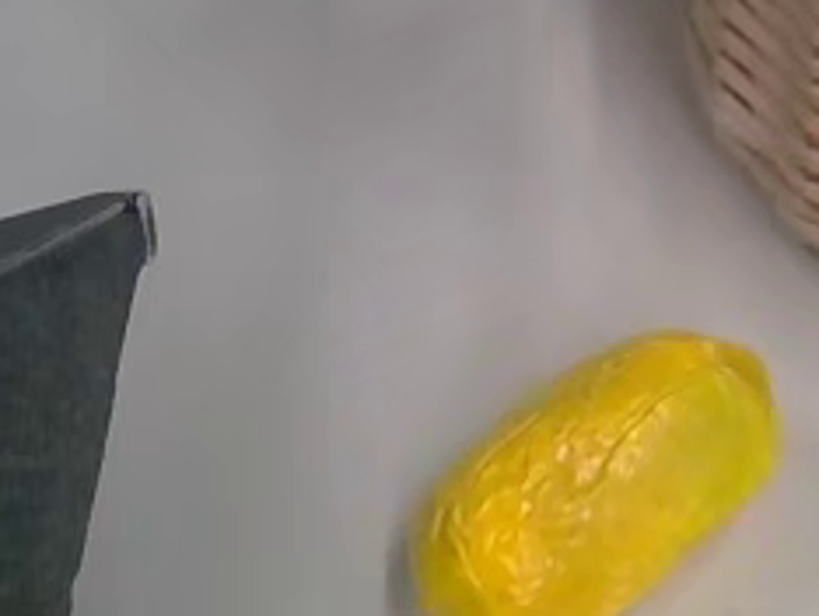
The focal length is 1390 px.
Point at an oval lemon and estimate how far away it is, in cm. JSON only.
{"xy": [596, 488], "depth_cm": 24.0}
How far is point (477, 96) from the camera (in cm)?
34.3
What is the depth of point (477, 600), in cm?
23.4
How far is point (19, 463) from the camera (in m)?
0.076
